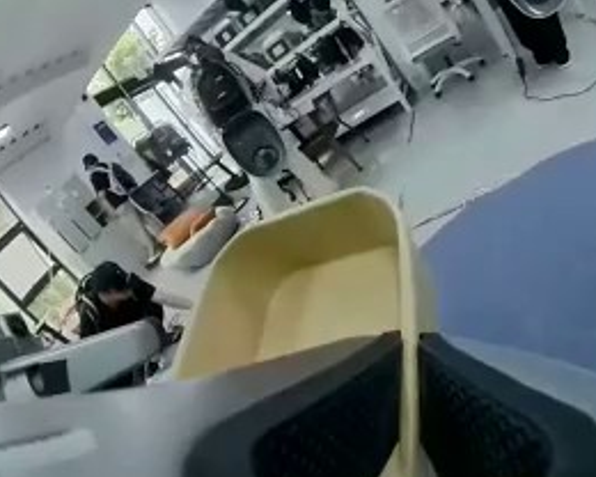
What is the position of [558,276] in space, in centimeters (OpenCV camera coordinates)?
(18.5, 3.6, 20.9)

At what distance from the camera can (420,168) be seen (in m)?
1.91

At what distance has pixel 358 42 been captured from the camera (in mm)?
2522

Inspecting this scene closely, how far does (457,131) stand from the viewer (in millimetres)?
1888

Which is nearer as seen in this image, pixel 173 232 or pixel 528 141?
pixel 528 141

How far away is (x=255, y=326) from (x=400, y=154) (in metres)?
2.28

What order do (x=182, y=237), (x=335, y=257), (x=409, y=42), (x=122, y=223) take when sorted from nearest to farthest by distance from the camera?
1. (x=335, y=257)
2. (x=409, y=42)
3. (x=182, y=237)
4. (x=122, y=223)

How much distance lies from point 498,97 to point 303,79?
5.798ft

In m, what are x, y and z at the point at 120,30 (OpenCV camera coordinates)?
(-2.390, -2.428, 3.947)

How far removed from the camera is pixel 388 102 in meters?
2.84

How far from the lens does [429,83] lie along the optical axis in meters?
2.90

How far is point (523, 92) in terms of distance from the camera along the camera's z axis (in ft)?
5.32

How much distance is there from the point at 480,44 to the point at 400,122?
1.30 metres

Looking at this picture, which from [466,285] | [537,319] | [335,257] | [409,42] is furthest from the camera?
[409,42]

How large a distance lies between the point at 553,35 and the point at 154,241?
5482 millimetres

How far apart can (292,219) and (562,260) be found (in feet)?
0.67

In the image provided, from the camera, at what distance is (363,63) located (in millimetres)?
2598

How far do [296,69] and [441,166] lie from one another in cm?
181.9

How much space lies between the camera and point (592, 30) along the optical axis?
4.819 feet

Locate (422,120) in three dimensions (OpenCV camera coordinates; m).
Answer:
(0.917, -0.888, 2.405)

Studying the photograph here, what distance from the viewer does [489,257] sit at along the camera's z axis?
0.894ft

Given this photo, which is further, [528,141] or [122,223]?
[122,223]
